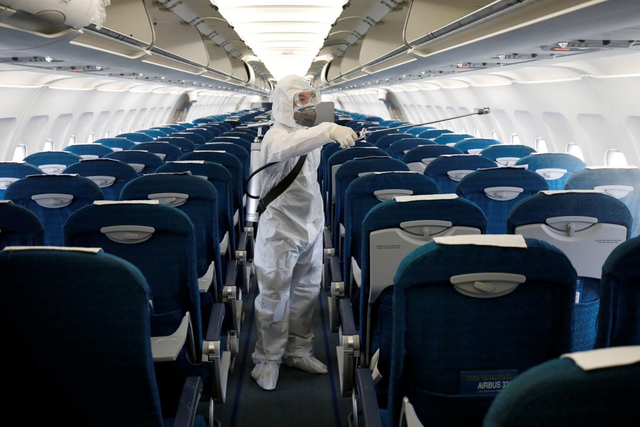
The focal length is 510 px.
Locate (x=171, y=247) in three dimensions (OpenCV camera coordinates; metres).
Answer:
(-0.80, 0.18, 2.74)

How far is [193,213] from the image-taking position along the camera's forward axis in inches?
151

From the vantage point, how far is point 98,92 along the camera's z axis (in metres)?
14.5

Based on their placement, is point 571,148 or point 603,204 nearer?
point 603,204

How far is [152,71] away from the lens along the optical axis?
30.1 feet

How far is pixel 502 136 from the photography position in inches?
542

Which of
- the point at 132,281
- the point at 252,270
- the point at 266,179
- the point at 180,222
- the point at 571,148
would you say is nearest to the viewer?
the point at 132,281

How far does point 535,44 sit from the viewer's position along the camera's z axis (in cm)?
474

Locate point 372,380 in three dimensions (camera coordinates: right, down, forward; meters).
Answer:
(0.25, 0.79, 2.42)

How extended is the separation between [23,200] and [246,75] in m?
18.1

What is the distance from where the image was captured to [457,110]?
1722cm

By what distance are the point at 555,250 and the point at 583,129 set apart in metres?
8.58

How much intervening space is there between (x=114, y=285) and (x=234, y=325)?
245 cm

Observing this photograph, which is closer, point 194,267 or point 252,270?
point 194,267

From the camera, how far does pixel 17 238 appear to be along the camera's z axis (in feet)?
8.71

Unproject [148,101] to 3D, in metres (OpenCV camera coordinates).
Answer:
(-7.17, -4.65, 21.23)

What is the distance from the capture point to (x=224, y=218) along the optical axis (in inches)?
196

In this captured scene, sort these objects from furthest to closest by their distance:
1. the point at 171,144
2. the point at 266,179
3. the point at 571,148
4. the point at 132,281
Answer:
the point at 571,148 → the point at 171,144 → the point at 266,179 → the point at 132,281

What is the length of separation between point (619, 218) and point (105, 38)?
4.94 meters

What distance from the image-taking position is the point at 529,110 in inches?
443

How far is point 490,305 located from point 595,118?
8189 millimetres

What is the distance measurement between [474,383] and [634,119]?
281 inches
